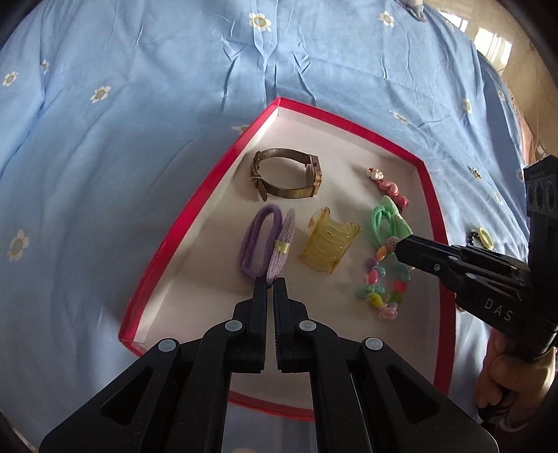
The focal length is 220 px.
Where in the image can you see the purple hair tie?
[267,242]

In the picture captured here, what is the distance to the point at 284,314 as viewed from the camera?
0.284ft

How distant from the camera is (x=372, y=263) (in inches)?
5.98

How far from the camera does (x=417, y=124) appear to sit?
329 millimetres

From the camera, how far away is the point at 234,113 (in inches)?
10.32

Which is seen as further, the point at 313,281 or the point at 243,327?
the point at 313,281

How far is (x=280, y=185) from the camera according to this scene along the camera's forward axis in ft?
0.593

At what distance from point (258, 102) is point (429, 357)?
1.223ft

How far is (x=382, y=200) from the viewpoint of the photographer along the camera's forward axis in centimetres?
17.8

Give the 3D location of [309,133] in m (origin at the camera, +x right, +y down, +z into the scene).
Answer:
(0.049, -0.116, 0.239)

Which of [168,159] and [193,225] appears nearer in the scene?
[193,225]

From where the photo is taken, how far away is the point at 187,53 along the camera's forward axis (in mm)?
266

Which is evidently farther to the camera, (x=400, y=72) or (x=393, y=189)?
(x=400, y=72)

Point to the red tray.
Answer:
(167,240)

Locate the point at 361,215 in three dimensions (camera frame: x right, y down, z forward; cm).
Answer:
(8.3, -1.2, 18.1)

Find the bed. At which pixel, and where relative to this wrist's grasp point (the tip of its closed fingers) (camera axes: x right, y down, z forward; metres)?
(140, 105), offset (-0.200, -0.228, 0.118)

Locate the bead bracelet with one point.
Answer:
[382, 279]

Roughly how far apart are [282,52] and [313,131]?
21.2 cm

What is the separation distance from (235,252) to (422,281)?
16.1 centimetres

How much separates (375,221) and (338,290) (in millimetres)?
69

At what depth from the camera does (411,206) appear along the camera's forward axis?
203mm
